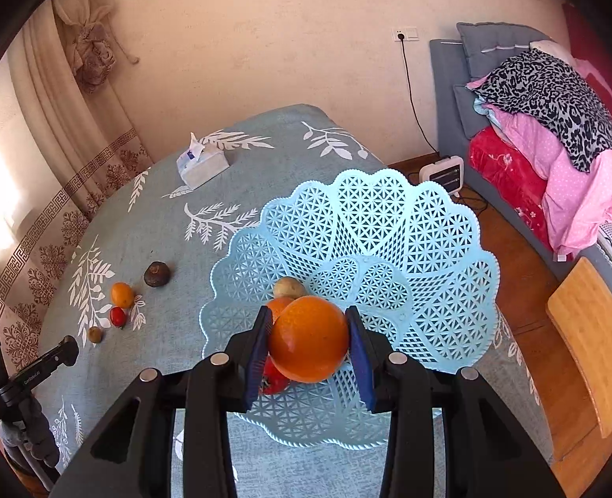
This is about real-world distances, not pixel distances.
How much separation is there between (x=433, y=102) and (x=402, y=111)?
0.249m

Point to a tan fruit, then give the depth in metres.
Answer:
(288, 288), 0.201 metres

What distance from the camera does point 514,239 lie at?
3.033 ft

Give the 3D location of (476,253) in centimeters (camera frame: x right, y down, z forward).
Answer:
(11.2, 0.3, 13.0)

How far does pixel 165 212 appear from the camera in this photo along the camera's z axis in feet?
1.365

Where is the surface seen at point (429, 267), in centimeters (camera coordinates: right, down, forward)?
(9.8, 1.5, 17.5)

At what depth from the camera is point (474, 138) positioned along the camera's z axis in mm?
1012

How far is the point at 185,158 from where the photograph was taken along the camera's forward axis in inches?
17.85

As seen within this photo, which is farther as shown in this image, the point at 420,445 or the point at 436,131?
the point at 436,131

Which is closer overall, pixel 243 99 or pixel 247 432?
pixel 247 432

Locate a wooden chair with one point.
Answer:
[588,333]

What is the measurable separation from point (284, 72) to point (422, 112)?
87.6cm

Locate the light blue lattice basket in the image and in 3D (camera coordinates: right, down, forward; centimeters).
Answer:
(388, 239), at (7.4, -0.9, 21.0)

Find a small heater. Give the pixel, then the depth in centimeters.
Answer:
[443,175], 113.2 centimeters

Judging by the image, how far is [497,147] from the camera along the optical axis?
0.881 meters

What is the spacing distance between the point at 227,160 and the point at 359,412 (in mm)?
495

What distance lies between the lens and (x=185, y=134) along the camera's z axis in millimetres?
1070

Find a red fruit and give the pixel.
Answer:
[275,379]

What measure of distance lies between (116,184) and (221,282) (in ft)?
3.175

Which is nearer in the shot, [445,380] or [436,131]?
[445,380]

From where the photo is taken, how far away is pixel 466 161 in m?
1.160

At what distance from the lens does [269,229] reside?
23.4 cm
